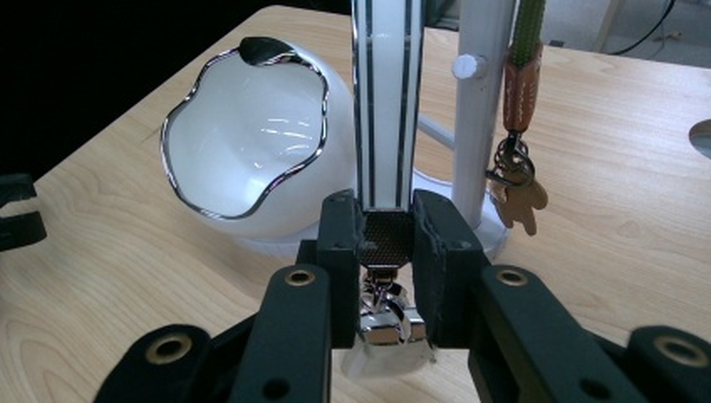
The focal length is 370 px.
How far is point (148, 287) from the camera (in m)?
0.277
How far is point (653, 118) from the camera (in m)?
0.284
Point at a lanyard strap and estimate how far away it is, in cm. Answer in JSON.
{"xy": [386, 101], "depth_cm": 8.5}
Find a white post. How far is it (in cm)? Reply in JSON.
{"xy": [482, 108], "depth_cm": 16.5}
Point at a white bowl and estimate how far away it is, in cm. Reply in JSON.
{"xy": [252, 143], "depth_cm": 29.4}
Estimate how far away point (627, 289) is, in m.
0.213
